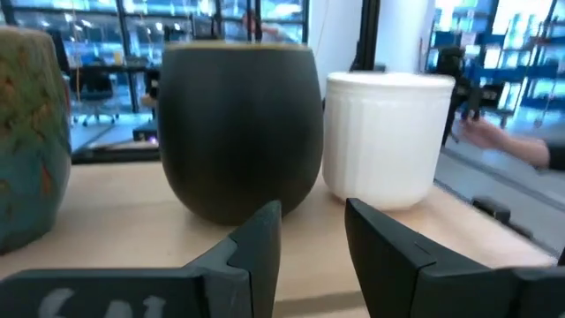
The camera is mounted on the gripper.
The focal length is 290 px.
what's the gap in depth from point x=36, y=68 to point x=483, y=173
Roughly is fine. -> Roughly 263cm
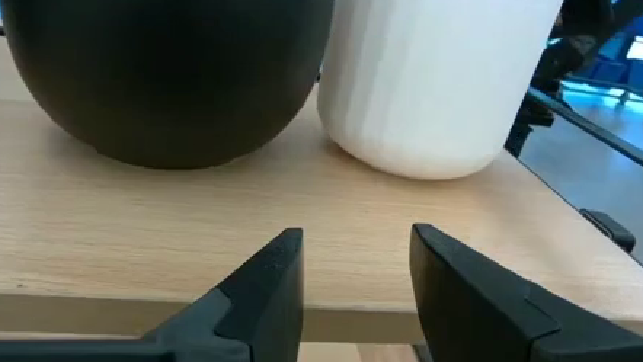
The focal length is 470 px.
what's the gap in depth from point x=197, y=54 to point x=389, y=221
Roughly is fine. -> Roughly 4cm
